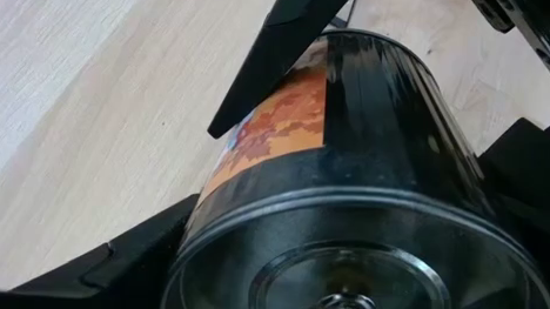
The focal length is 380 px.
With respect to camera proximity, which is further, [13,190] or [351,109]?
[13,190]

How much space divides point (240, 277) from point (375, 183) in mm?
39

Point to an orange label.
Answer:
[274,125]

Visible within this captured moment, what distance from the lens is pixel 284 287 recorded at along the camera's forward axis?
8.8cm

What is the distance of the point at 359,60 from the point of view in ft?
0.370

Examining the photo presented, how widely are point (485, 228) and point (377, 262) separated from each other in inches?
0.93

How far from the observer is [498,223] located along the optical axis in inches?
2.77

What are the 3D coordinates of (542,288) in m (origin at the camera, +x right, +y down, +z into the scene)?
(0.050, 0.025, 0.068)

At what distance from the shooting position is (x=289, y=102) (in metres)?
0.101

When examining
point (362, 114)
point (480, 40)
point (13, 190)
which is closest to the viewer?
point (362, 114)

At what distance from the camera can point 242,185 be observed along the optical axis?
8.1cm

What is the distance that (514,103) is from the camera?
1.306 ft

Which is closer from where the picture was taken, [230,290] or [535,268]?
[535,268]

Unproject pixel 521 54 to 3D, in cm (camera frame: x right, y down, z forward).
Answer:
(28.3, -11.5, 41.1)

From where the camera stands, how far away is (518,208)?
8.8cm

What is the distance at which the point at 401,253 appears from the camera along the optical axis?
0.080 m

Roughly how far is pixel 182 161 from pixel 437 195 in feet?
0.621

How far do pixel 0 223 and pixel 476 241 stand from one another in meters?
0.259
